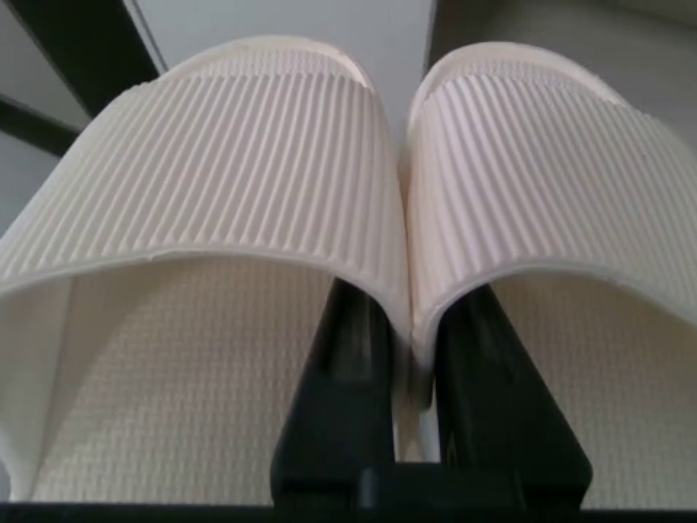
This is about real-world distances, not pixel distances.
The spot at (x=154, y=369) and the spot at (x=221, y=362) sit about 2.0 cm from each other.
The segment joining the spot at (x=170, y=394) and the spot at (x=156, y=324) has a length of 2.3 cm.
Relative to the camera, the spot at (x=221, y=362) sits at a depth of 14.9 cm.
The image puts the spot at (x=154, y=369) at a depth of 14.9 cm.
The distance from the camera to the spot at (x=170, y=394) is 14.6 cm.
